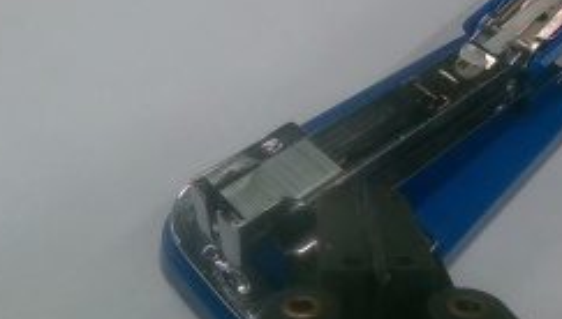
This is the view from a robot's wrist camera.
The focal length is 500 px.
Input: Say the depth of pixel (49, 31). (Unit: centimeters)
Output: 19.8 centimetres.
Input: Let me check the distance from pixel (380, 297) to pixel (49, 31). (Unit: centimeters)
Output: 17.5 centimetres.
Input: If you stretched a string from pixel (408, 153) straight to pixel (239, 294), how long would it be? (Unit: centimeters)
Output: 5.4 centimetres.
Input: What's the camera's distance to pixel (417, 188)? (Unit: centimeters)
Output: 12.9 centimetres.
Input: how far away is pixel (239, 294) from the camera in this shot
(Unit: centimeters)
Output: 9.2 centimetres.
Input: depth from camera for pixel (119, 223)
(Unit: centimeters)
Output: 14.0 centimetres.
